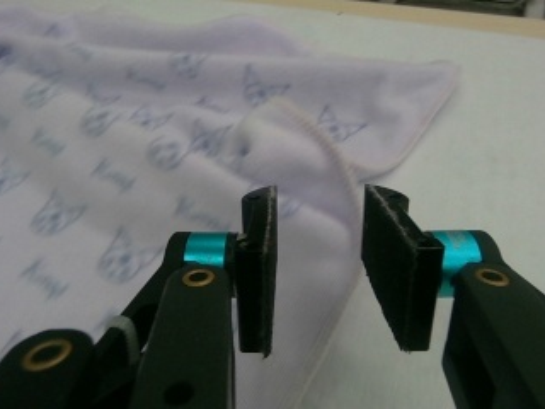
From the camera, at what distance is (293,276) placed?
0.482 ft

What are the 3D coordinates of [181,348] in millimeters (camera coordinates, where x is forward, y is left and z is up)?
(54, 13, -21)

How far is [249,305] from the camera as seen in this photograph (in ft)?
0.26

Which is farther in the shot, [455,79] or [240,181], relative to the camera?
[455,79]

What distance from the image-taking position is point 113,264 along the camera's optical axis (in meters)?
0.17

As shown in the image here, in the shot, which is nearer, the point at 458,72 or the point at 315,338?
the point at 315,338

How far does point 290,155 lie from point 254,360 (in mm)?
92

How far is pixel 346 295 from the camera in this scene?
0.14 meters

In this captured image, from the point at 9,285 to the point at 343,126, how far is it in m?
0.19

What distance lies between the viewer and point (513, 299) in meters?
0.06

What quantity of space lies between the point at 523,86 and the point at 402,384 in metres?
0.20

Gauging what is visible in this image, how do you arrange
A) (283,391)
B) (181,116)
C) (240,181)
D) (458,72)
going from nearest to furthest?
(283,391) < (240,181) < (181,116) < (458,72)

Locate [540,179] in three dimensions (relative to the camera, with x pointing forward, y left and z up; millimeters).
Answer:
(177, -131, 12)

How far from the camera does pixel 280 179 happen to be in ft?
0.57

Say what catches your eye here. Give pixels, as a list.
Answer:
- hem (332,152)

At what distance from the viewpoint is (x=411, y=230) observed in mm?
79

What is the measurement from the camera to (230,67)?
0.774 ft

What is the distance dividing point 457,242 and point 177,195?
0.14 metres
